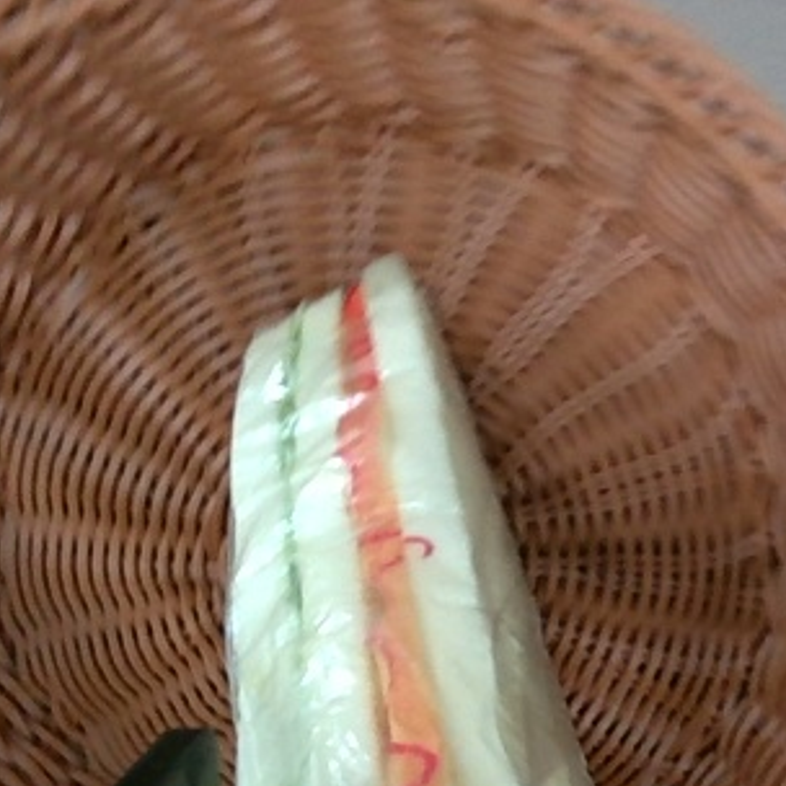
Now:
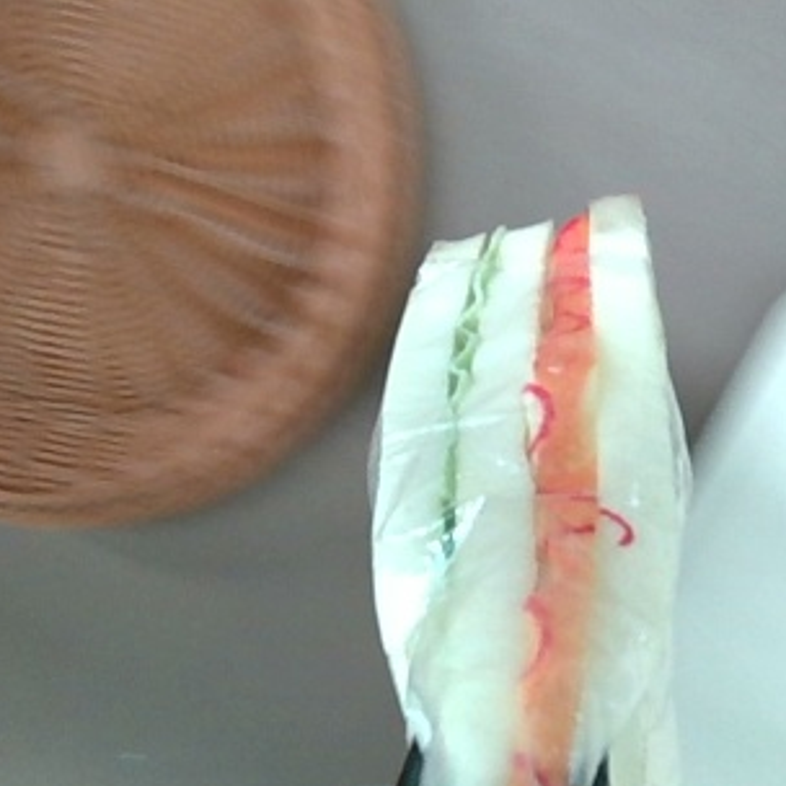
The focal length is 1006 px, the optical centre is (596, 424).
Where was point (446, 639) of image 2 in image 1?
moved
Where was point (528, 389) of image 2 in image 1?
moved
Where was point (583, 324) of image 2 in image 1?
moved
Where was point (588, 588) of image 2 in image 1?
moved
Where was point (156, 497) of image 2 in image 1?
out of view
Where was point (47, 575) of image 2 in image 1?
out of view
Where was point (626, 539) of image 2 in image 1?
moved
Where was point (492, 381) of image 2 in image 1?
moved
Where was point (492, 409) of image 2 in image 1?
moved
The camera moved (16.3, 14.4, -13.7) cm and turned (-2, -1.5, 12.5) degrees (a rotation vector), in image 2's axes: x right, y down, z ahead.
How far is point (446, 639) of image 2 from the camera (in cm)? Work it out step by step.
Match in image 1: it moved, so can't triangulate
Depth by eye ≈ 13.8 cm
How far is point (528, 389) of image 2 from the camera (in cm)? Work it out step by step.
Match in image 1: it moved, so can't triangulate
Depth by eye ≈ 16.0 cm
